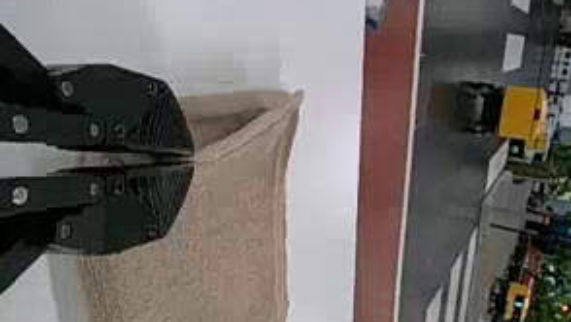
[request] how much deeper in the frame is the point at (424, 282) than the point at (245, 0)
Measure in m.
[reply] 3.68 m
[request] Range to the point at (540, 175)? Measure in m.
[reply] 7.46 m
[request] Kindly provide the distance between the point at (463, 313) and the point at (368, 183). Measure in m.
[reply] 4.70 m
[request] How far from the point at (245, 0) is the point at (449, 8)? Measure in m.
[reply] 3.45 m
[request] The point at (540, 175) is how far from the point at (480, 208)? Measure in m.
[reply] 2.47 m
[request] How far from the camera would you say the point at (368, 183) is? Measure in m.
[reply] 2.51 m
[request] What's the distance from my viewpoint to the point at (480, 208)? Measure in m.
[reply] 5.98 m
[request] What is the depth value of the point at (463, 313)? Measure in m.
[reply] 6.06 m
